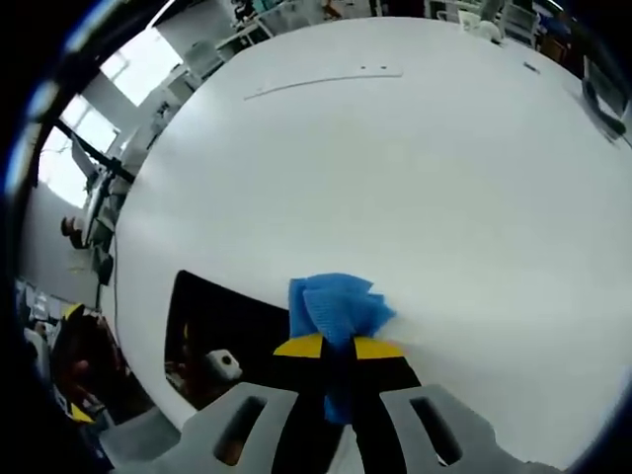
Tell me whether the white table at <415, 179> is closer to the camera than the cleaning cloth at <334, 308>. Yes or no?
No
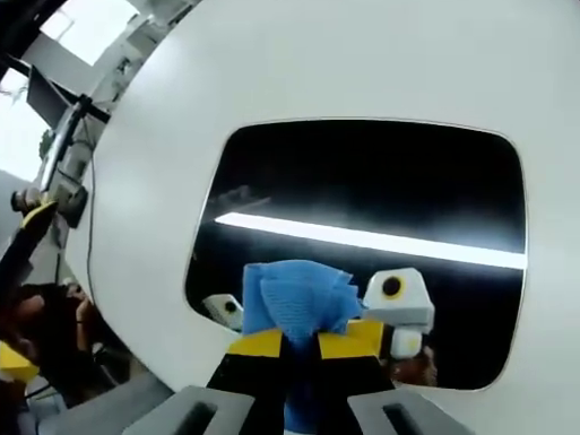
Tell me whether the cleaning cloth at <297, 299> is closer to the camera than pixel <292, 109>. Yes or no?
Yes
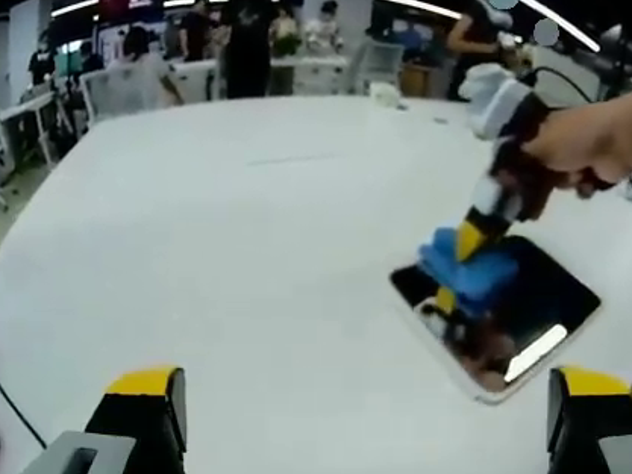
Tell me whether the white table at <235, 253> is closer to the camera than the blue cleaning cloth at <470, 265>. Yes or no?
No
